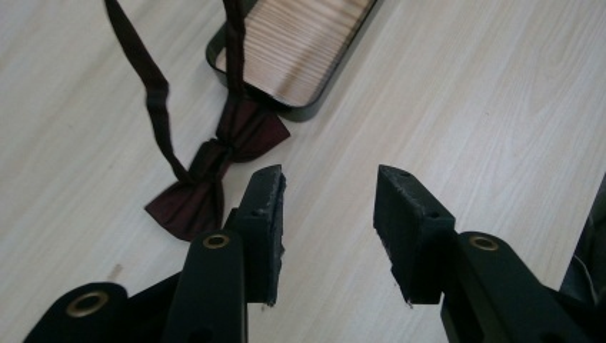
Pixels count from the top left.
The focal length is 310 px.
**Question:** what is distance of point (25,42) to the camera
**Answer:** 27.8 cm, roughly.

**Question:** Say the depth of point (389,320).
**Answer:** Approximately 22.3 cm.

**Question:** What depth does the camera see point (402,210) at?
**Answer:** It's 8.3 cm away.

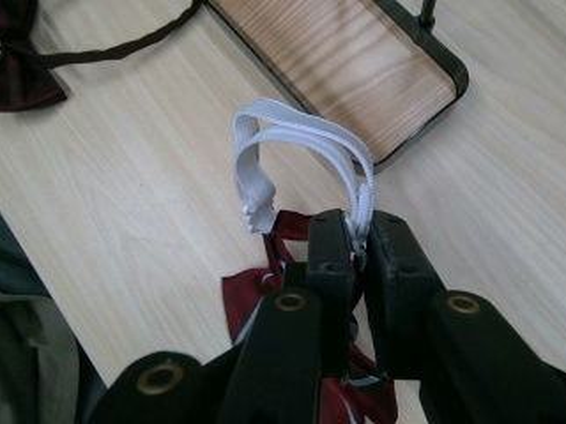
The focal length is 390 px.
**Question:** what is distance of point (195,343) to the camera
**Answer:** 27.4 cm, roughly.

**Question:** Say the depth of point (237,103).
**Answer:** Approximately 29.6 cm.

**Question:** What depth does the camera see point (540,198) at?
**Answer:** It's 24.8 cm away.

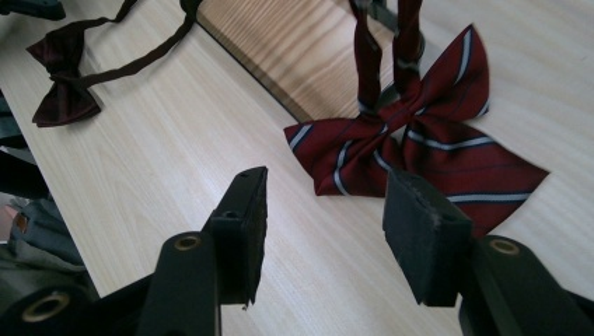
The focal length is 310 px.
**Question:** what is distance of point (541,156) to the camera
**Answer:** 19.1 cm, roughly.

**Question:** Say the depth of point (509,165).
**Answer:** Approximately 18.8 cm.

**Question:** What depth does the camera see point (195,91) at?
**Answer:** It's 27.8 cm away.

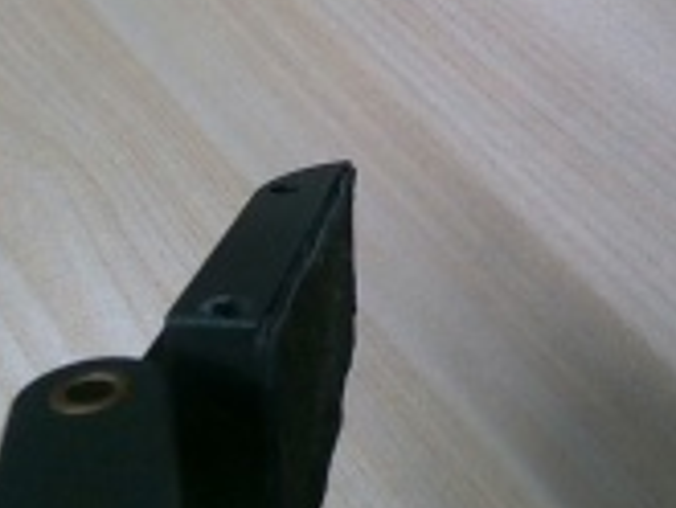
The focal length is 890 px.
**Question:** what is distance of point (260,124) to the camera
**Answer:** 16.3 cm, roughly.

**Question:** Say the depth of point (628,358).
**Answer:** Approximately 13.1 cm.

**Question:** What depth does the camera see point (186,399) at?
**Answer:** It's 7.3 cm away.

